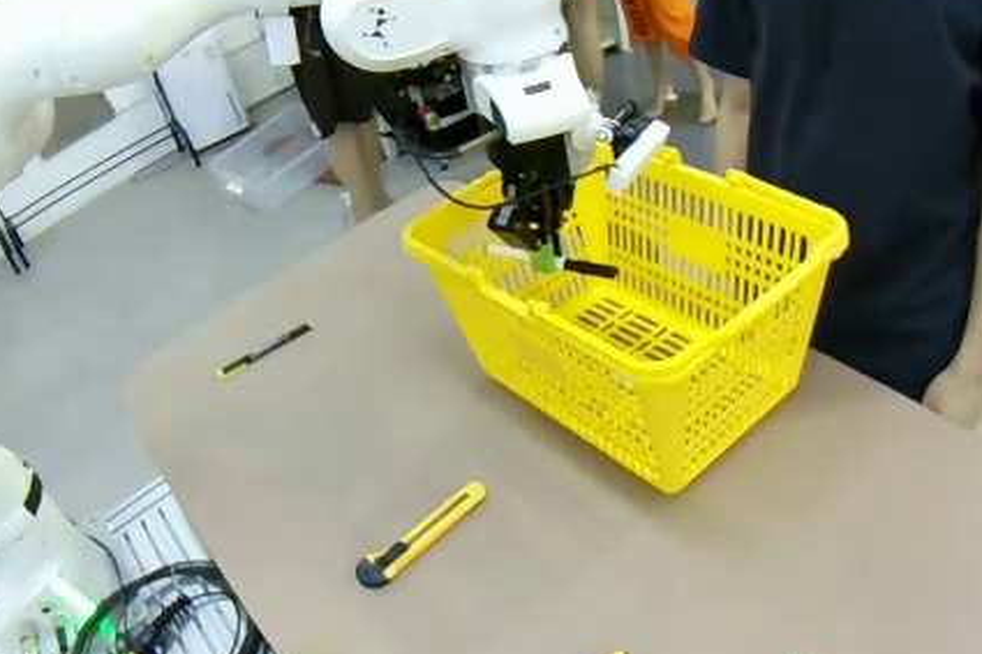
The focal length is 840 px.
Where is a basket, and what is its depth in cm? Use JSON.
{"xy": [558, 340], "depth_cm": 67.2}
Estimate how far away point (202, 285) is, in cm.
296.7
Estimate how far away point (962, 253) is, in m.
0.795
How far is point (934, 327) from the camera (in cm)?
85.2
